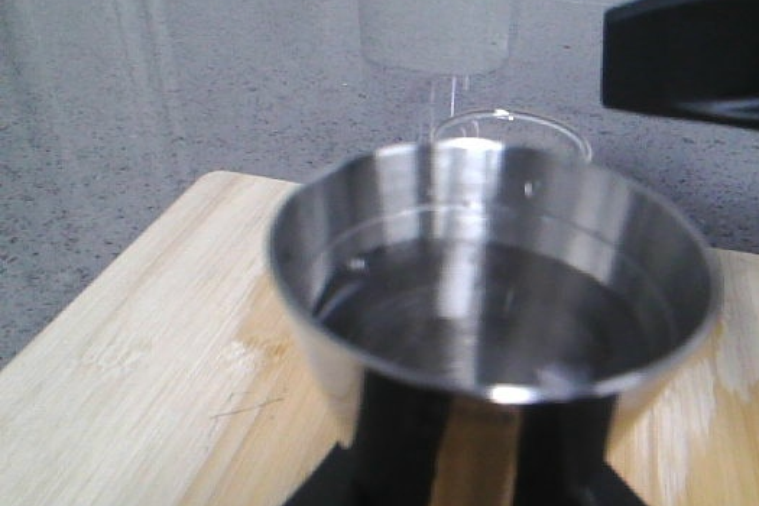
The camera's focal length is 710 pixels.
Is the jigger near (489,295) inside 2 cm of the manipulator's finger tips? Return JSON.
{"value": false}
